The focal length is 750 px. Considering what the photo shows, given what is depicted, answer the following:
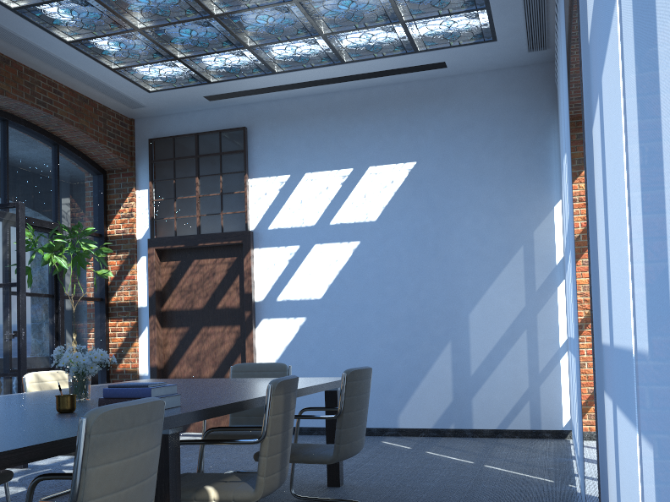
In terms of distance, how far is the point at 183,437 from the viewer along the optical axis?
862cm

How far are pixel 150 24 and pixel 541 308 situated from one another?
483 centimetres

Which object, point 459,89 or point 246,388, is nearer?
point 246,388

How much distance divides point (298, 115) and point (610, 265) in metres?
7.62

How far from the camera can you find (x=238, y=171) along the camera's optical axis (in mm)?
9140

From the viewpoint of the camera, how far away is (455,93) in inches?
336

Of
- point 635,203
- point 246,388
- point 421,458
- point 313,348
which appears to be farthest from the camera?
point 313,348

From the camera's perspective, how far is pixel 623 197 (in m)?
1.34

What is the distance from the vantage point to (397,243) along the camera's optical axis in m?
8.55

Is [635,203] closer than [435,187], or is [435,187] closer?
[635,203]

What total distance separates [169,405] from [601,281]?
2012 mm

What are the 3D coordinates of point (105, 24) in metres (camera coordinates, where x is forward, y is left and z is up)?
(6.89, 2.09, 2.05)

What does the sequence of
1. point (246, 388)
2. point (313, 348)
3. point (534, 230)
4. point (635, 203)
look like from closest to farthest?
point (635, 203) < point (246, 388) < point (534, 230) < point (313, 348)

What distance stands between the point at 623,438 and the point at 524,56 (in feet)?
23.5

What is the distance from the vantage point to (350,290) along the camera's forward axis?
340 inches

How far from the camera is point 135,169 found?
9.60m

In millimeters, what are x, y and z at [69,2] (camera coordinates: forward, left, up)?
(6435, 2251, 2100)

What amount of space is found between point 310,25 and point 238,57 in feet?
3.34

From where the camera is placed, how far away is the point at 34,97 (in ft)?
25.6

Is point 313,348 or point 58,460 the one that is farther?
point 313,348

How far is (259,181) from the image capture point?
910 centimetres

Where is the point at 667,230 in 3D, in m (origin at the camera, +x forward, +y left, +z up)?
(0.84, -0.36, 0.02)

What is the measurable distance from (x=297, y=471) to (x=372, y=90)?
4.61 m
